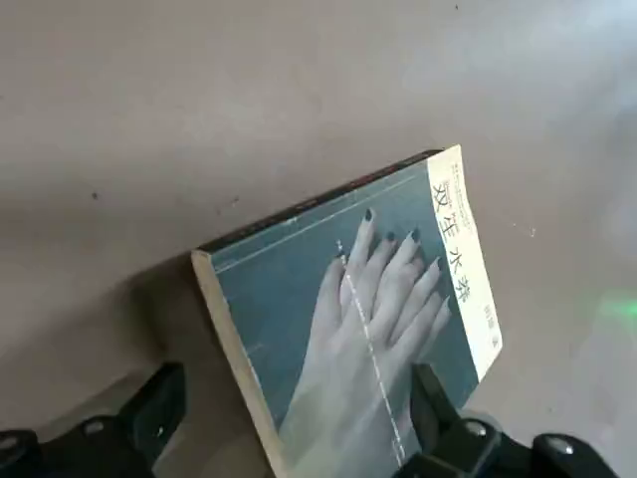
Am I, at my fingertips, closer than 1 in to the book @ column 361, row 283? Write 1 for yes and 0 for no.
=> 0
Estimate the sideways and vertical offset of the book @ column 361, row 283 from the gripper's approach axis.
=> 1.1 in right / 1.0 in up
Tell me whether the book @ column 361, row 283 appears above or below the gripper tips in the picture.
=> above
